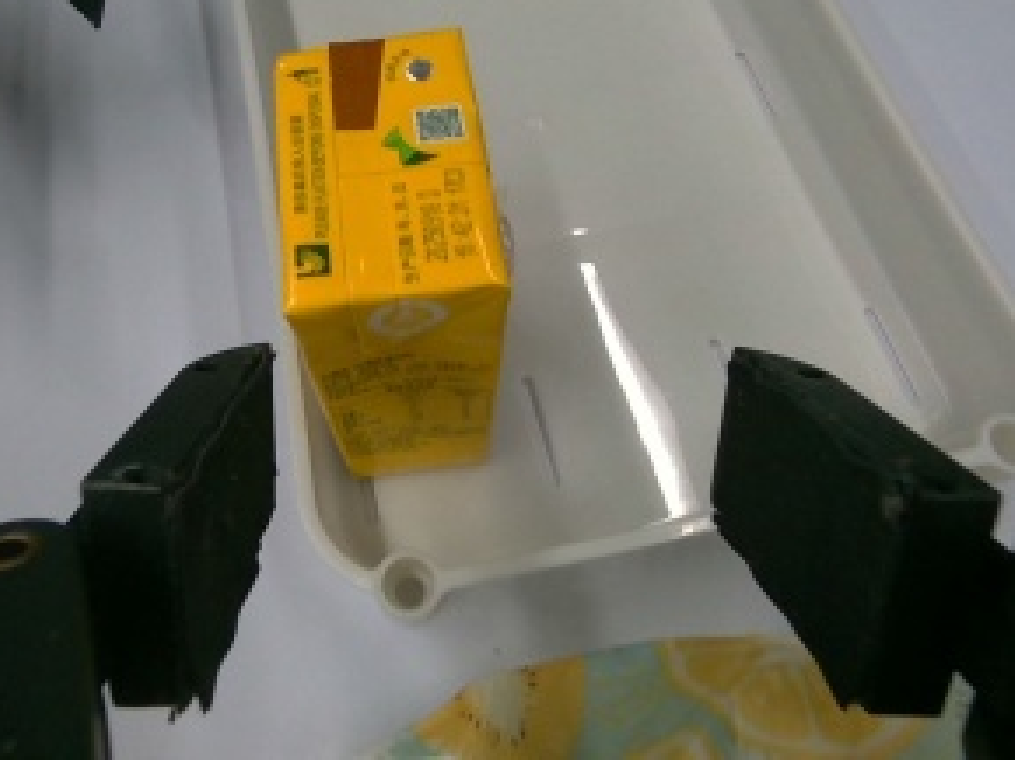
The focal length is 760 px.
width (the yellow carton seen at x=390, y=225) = 3.7 cm
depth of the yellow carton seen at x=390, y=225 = 13.7 cm
